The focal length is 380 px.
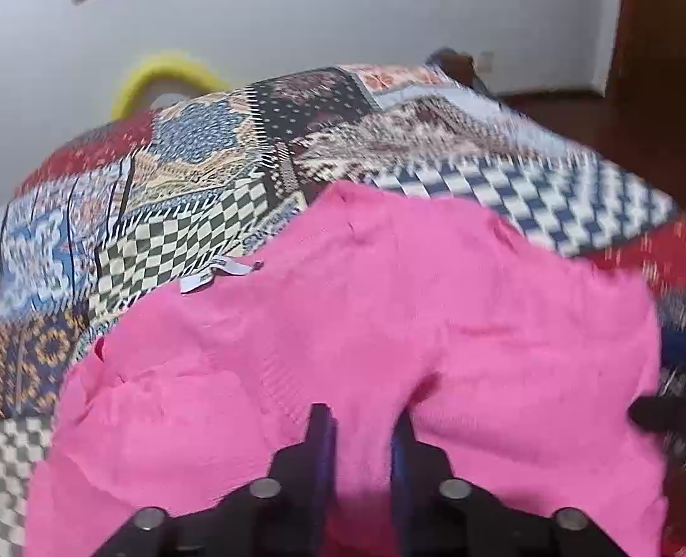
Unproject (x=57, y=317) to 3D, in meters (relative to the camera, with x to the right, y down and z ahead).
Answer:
(-0.308, 0.032, 0.327)

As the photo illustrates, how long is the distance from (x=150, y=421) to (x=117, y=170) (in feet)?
1.289

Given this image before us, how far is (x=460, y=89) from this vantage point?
0.461 meters

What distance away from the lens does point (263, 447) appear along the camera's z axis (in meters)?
0.129

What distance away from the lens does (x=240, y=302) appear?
0.191m

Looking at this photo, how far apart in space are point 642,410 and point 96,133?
0.695 meters

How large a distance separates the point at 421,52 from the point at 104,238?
1389 millimetres

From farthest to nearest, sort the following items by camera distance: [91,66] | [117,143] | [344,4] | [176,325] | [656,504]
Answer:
[344,4] → [91,66] → [117,143] → [176,325] → [656,504]

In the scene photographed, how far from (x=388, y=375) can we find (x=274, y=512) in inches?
2.83

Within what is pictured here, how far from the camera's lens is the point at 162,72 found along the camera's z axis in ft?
3.285

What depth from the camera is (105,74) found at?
91.2cm

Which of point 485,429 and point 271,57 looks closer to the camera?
point 485,429

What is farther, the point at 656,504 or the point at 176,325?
the point at 176,325

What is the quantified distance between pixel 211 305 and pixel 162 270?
0.148 m

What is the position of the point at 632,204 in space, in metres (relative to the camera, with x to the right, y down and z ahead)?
(0.203, -0.059, 0.212)

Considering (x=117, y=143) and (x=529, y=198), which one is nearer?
(x=529, y=198)

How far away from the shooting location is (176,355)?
0.568 ft

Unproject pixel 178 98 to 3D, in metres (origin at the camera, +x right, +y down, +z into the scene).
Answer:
(-0.542, -0.606, 1.083)

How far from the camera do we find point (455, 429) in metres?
0.118

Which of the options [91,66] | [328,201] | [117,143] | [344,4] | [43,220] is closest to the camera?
[328,201]

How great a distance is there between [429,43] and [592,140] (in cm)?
85.4

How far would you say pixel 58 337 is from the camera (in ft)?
1.031

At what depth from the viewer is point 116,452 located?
144mm
